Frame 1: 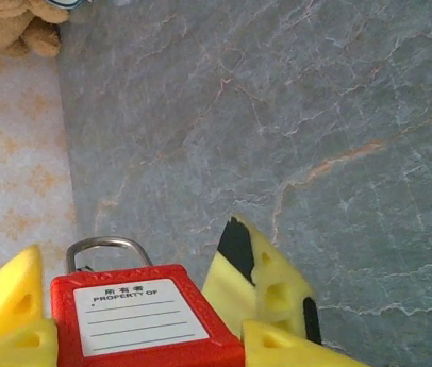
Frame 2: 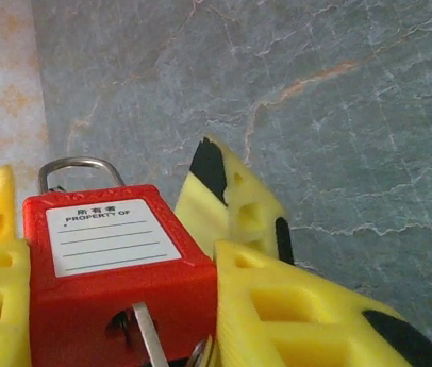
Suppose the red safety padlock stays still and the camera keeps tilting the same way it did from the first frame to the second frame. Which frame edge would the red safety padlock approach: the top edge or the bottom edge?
the top edge
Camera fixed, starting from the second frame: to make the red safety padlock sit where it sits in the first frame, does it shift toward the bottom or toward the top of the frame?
toward the bottom
